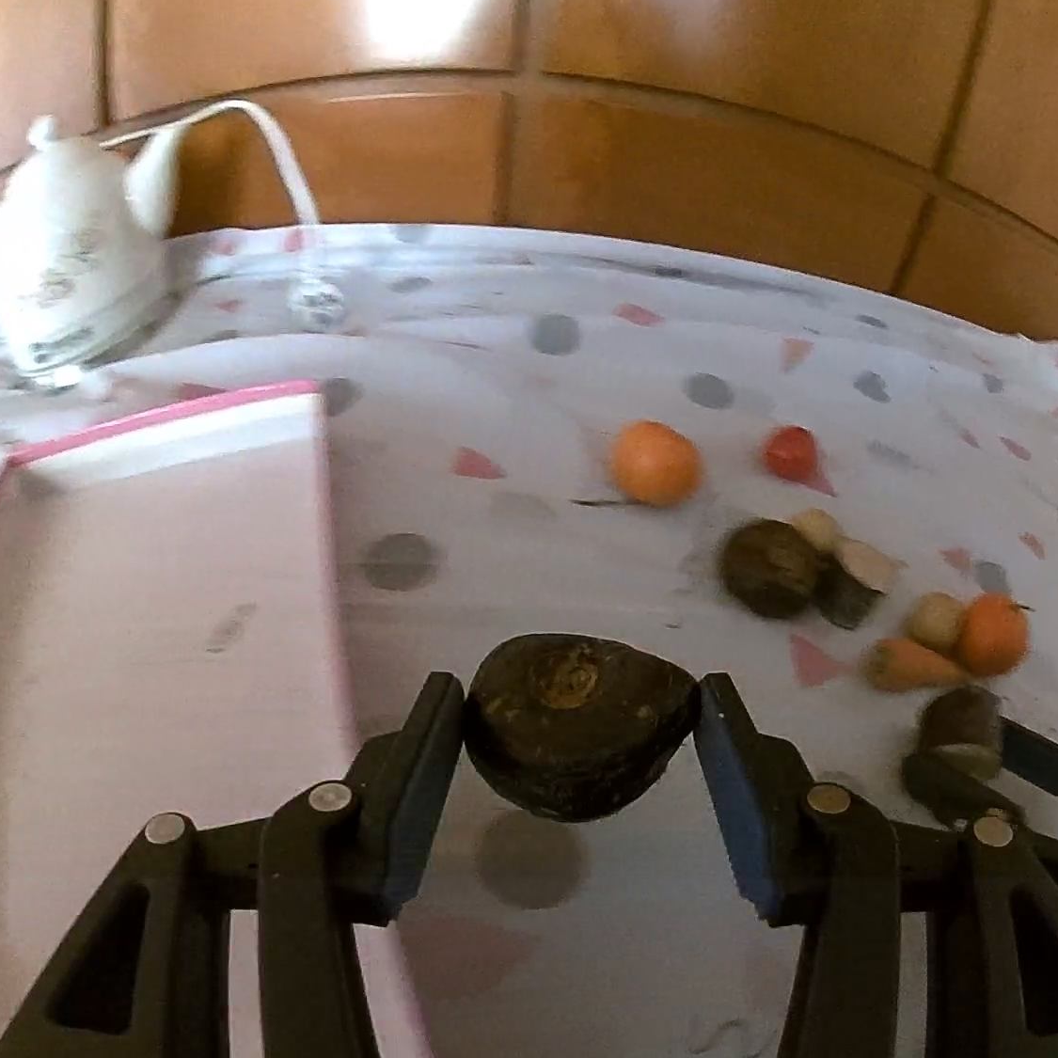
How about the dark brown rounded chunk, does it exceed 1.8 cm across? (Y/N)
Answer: Y
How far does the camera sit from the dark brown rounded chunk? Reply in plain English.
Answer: The camera is separated from the dark brown rounded chunk by 10.5 cm.
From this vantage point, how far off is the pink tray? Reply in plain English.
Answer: The pink tray is at a depth of 18.2 cm.
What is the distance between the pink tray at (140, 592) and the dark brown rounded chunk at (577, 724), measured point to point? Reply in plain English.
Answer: The distance from the pink tray to the dark brown rounded chunk is 19.1 cm.
